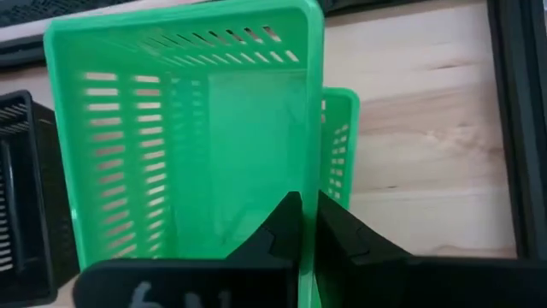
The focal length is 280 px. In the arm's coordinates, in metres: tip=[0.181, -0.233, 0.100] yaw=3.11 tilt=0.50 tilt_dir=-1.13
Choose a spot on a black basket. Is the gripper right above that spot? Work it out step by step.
Black basket: pixel (38, 260)
Spot straight below the gripper: (323, 190)
Gap right in the picture ≈ -0.267 m
Gap up in the picture ≈ -0.071 m
Picture right, in the arm's axes = (cos(yaw), sin(yaw)) = (cos(3.11), sin(3.11)) = (-1.000, 0.032)
Picture up, in the arm's axes = (-sin(yaw), cos(yaw)) = (-0.032, -1.000)
Move = gap right × picture right + gap up × picture up = -0.267 × (-1.000, 0.032) + (-0.071) × (-0.032, -1.000) = (0.269, 0.062) m
New position = tip + move = (0.181, -0.233) + (0.269, 0.062) = (0.450, -0.171) m
Length of the move = √(0.269² + 0.062²) = 0.276 m
Lined up (within 0.02 m)? 0.276 ≥ 0.02, so no
